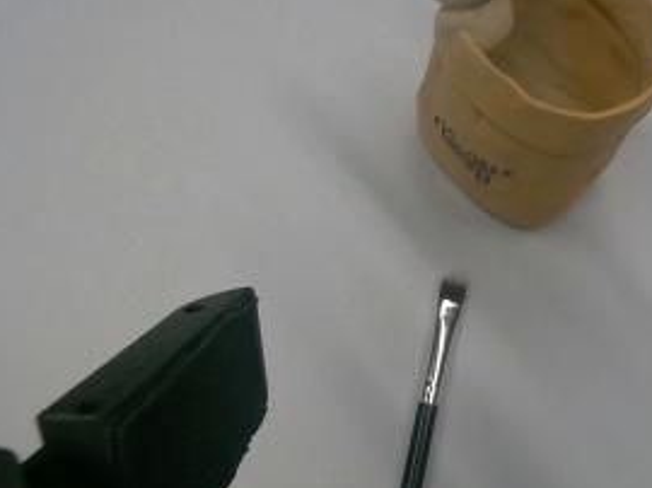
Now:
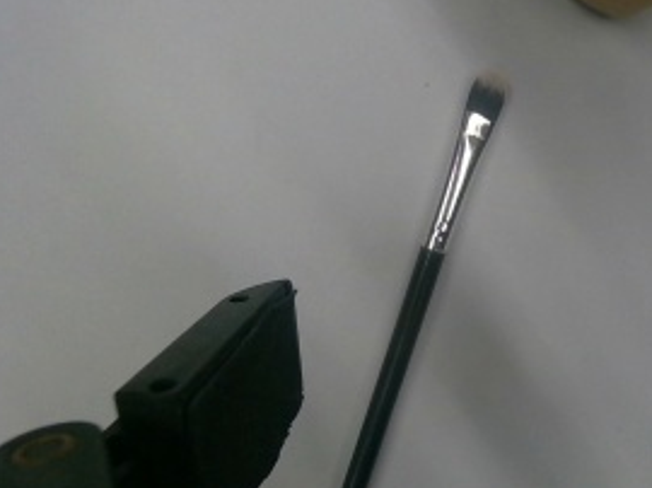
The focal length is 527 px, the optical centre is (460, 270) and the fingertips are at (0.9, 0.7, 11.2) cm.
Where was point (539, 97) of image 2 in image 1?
[491, 284]
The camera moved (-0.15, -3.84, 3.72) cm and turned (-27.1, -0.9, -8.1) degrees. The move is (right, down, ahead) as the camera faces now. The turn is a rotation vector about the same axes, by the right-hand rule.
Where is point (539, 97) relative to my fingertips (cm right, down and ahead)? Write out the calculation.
Same point in image 1: (491, 284)
Lens distortion: small
Without the rotation = (491, 284) rotated by (27.1, 0.9, 8.1) degrees = (520, 24)
Disparity in y = 24 − 97 = -73 px
Pixels from centre = 24 − 270 = -246 px
Depth = (focal length × move down − pixels from centre × move ahead) / disparity = (527 × (-3.84) − (-246) × 3.72) / (-73) = (-2023.68 − (-915.12)) / (-73) = -1108.56 / (-73) = 15.2 cm
Right of the camera = (x − centre x) × depth / focal length = (539 − 460) × 15.2 / 527 = 2.3 cm
Down from the camera = (y − centre y) × depth / focal length = (97 − 270) × 15.2 / 527 = -5.0 cm
From the fingertips = (right, down, depth) − fingertips = (2.3, -5.0, 15.2) − (0.9, 0.7, 11.2) = (1.4, -5.7, 4.0) cm
Between the fingers? no
